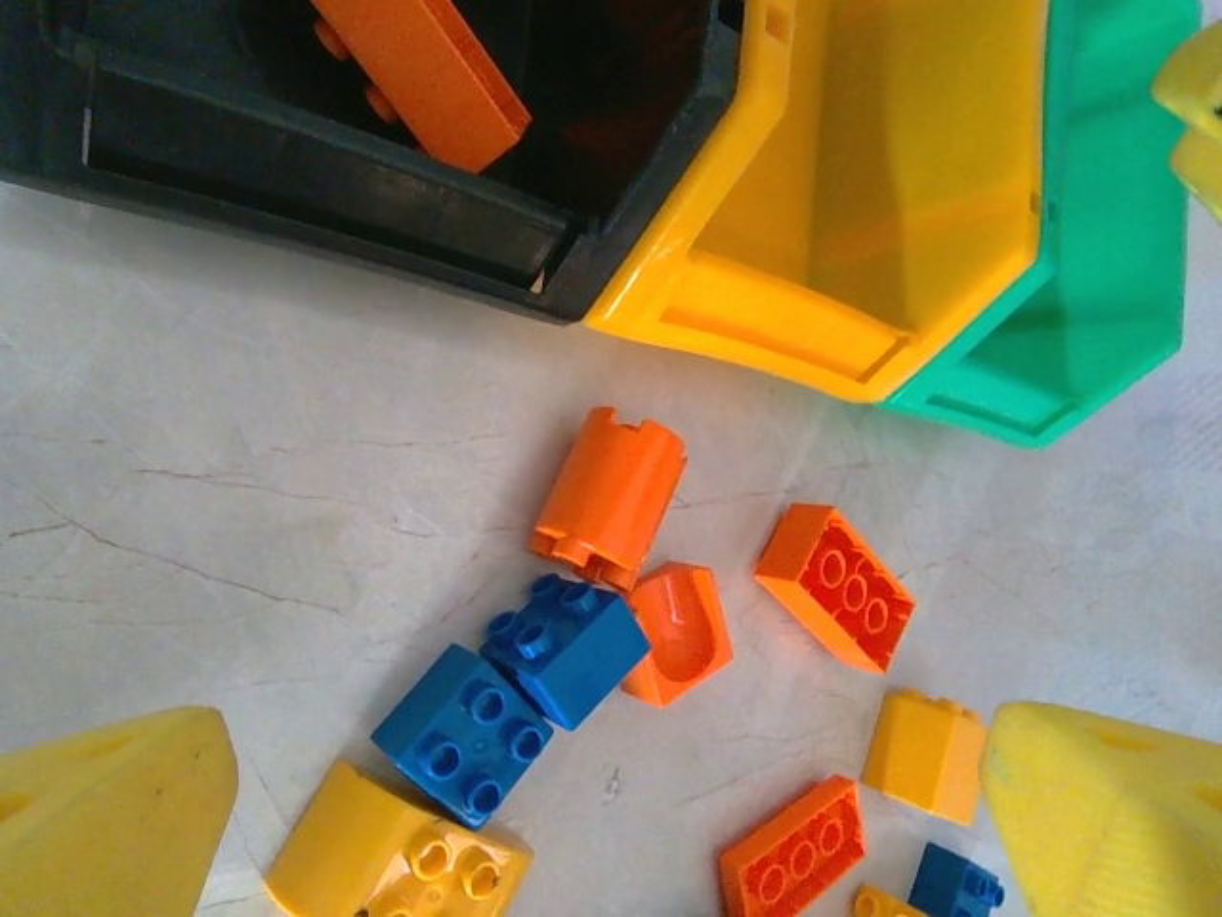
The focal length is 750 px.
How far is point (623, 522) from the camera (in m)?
0.20
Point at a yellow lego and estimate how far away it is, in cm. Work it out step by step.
Pixel: (927, 746)
Edge pixels: (914, 806), (946, 699)
Apparent size = √((946 - 914)² + (806 - 699)²) = 112 px
Real size ≈ 4.3 cm
Distance = focal length × real size / apparent size = 750 × 4.3 / 112 = 28.8 cm
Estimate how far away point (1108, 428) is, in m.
0.43
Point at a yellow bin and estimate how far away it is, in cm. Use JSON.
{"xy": [850, 218], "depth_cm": 26.1}
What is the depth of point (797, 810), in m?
0.27
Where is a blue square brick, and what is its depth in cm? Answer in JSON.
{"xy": [951, 887], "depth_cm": 31.9}
